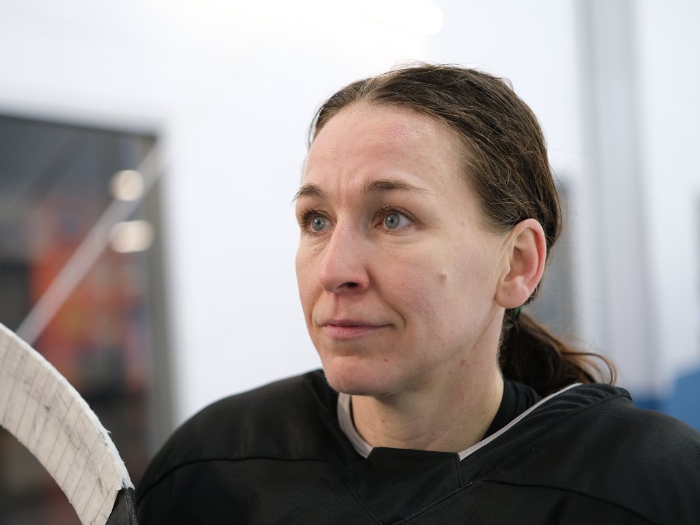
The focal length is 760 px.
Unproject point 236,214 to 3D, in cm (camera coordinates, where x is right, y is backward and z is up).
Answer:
(-44, -296, 19)

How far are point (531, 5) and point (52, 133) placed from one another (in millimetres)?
2730

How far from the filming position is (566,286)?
14.9 ft

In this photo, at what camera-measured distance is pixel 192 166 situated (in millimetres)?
2817

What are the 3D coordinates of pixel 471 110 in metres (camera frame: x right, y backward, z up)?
(0.15, -0.96, 0.19)

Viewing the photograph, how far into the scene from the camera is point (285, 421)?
107cm

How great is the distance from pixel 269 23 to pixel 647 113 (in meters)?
2.31

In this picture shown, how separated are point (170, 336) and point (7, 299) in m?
0.62

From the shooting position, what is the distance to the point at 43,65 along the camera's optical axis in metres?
2.34

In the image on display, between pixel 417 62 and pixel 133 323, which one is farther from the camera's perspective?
pixel 133 323

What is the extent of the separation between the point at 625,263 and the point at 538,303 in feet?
10.7

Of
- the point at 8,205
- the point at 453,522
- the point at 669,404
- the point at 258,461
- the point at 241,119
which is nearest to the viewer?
the point at 453,522

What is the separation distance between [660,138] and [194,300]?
2.75 metres

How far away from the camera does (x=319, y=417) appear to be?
1.06m

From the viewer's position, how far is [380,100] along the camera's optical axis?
37.3 inches

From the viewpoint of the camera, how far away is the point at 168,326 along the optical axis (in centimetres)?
280

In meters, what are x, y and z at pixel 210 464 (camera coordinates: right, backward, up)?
(-0.19, -1.05, -0.28)

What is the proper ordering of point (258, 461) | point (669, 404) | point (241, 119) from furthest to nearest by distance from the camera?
point (669, 404)
point (241, 119)
point (258, 461)

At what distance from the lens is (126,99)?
8.49 ft

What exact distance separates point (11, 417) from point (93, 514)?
8.2 inches

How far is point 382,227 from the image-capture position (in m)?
0.89

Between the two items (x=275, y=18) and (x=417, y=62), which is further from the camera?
(x=275, y=18)

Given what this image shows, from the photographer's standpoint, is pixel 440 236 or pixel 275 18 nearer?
pixel 440 236
